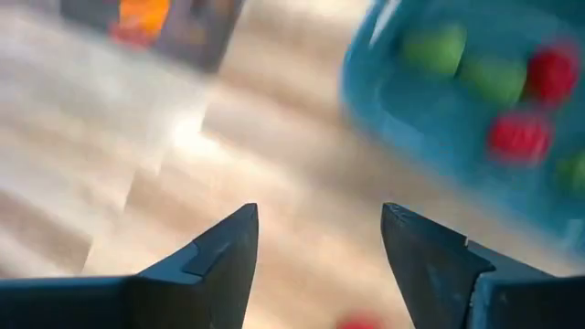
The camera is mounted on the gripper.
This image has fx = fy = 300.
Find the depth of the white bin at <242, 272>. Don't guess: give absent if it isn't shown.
absent
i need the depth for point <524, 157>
19.1 cm.
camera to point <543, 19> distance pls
19.4 cm.
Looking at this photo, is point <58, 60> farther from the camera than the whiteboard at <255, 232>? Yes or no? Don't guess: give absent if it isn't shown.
absent
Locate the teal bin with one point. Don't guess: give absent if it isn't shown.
<475, 110>
